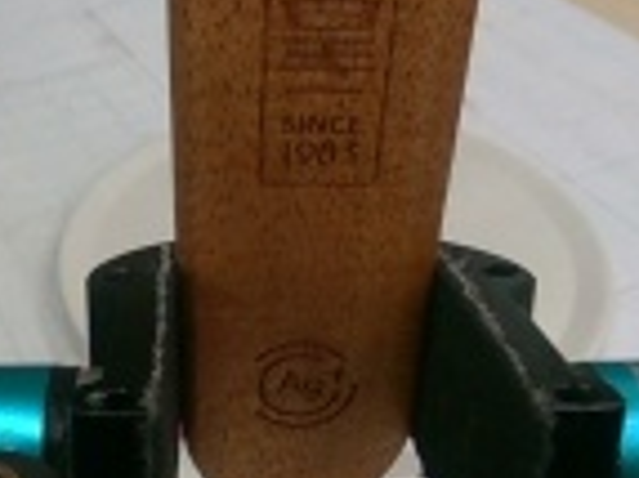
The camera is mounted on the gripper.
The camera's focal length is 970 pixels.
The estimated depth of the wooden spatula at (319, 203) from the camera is 9.4 cm.
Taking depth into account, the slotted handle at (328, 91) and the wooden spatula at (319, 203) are 1.1 cm apart.
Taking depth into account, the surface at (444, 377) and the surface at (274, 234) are 2.2 cm apart.
